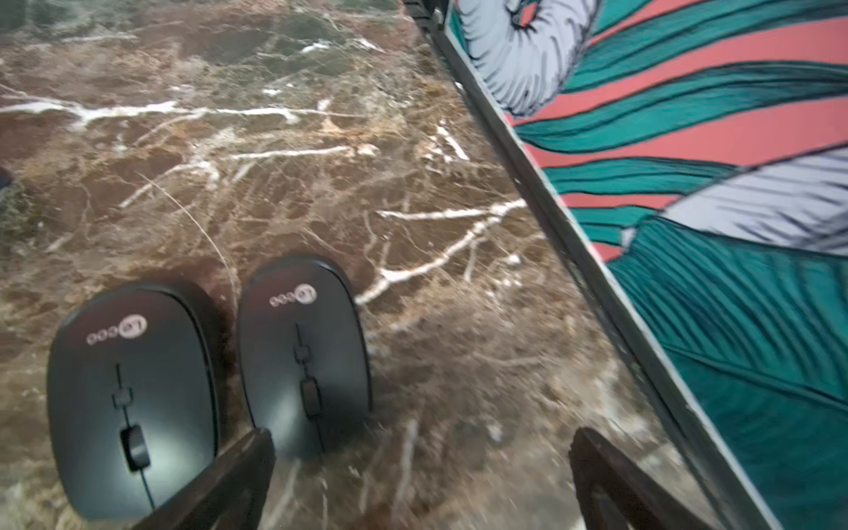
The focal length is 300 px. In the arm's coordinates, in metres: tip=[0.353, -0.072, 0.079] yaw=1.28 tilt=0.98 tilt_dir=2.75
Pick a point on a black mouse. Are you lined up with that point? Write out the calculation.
Black mouse: pixel (301, 343)
Spot straight below the gripper: (402, 445)
Offset right in the image ≈ -0.051 m
Offset up in the image ≈ 0.037 m
Image right, in the arm's axes = (cos(yaw), sin(yaw)) = (cos(1.28), sin(1.28)) = (0.287, 0.958)
Image up, in the arm's axes = (-sin(yaw), cos(yaw)) = (-0.958, 0.287)
Move = offset right · image right + offset up · image up = -0.051 · (0.287, 0.958) + 0.037 · (-0.958, 0.287) = (-0.050, -0.038) m
New position = tip + move = (0.353, -0.072) + (-0.050, -0.038) = (0.303, -0.110) m
Distance to move = √((-0.050)² + (-0.038)²) = 0.063 m
Lined up (within 0.02 m)? 0.063 ≥ 0.02, so no
